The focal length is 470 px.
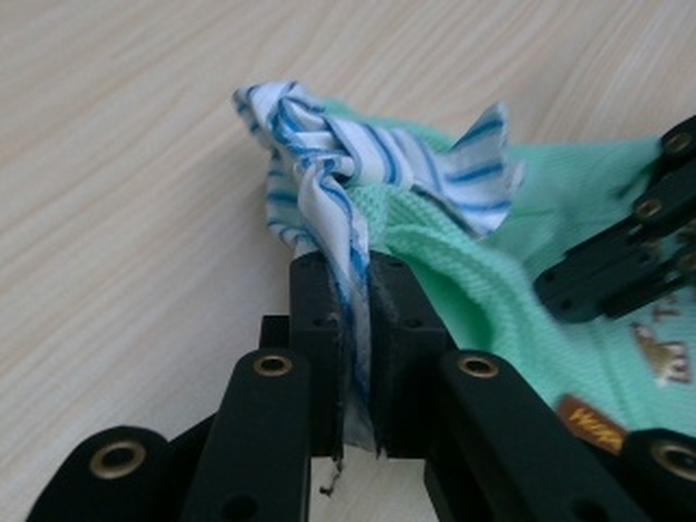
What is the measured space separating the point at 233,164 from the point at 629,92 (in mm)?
213

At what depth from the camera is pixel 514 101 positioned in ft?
0.831

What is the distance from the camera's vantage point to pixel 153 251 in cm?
18.8

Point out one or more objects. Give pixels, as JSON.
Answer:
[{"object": "blue-and-white striped collar", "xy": [322, 153]}]

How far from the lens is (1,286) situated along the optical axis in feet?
0.570

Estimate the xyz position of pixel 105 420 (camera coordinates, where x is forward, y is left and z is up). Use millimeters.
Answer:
(155, 84, -55)

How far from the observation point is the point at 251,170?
8.39 inches

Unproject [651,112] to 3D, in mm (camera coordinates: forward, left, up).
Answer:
(258, -156, 77)

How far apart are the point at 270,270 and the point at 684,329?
0.158 meters

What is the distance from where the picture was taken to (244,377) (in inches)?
2.68

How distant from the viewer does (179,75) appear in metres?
0.240

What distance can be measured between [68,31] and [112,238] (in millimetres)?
145

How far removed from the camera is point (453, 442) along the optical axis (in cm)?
7.1

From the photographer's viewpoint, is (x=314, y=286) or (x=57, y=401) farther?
(x=57, y=401)

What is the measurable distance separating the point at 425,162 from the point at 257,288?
0.079 metres

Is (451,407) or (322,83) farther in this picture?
(322,83)

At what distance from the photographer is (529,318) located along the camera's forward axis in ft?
0.539

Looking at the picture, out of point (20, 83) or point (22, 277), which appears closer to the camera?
point (22, 277)
